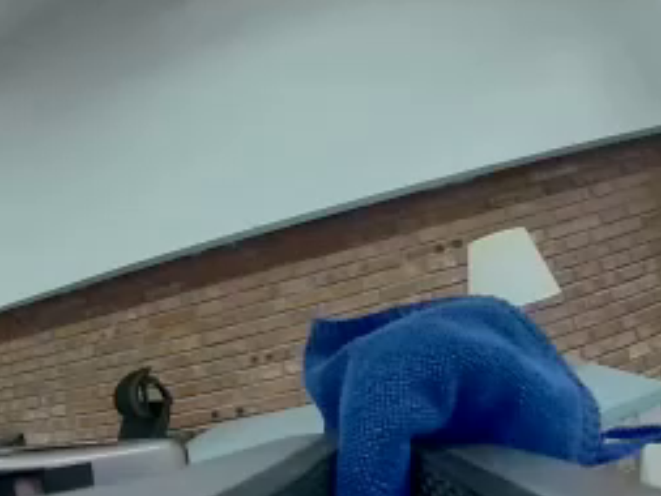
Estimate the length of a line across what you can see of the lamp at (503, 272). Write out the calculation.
Physical size ≈ 17.1 cm
Edges: (469, 283), (541, 260)
Apparent size = √((541 - 469)² + (283 - 260)²) = 76 px
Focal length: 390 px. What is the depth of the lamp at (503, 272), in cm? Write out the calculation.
Distance = focal length · physical size / apparent size = 390 · 17.1 / 76 = 87.8 cm
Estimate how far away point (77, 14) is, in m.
1.693
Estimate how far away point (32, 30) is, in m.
1.719
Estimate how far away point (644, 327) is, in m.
1.362
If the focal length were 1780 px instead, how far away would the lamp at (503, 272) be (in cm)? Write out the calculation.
Distance = focal length · physical size / apparent size = 1780 · 17.1 / 76 = 400.5 cm
